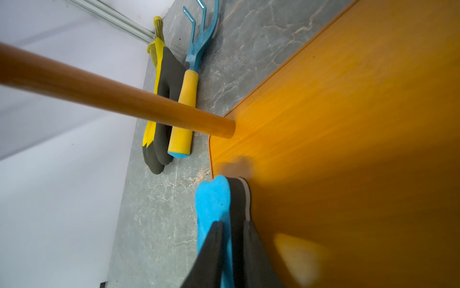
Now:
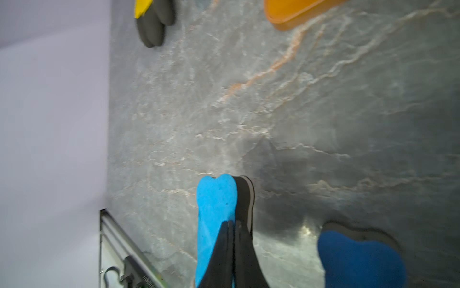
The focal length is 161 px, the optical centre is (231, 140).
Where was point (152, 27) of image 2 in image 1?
[152, 163]
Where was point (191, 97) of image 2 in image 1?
[171, 261]
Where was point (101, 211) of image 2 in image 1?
[102, 283]
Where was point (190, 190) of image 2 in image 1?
out of view
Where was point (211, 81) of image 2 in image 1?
[186, 266]
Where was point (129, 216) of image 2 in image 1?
out of view
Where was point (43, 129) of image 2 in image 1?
[67, 207]
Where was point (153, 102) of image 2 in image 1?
[148, 224]
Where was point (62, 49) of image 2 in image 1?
[96, 134]
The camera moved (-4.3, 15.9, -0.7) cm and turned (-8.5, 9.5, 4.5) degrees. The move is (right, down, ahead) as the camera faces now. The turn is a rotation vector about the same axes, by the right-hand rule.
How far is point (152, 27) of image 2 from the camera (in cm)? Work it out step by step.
Same point in image 1: (152, 163)
Lens distortion: small, but non-square pixels can throw off triangulation
Depth ≈ 23.2 cm
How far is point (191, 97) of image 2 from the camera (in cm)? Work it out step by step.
Same point in image 1: (171, 261)
Lens distortion: small, but non-square pixels can throw off triangulation
Depth ≈ 20.0 cm
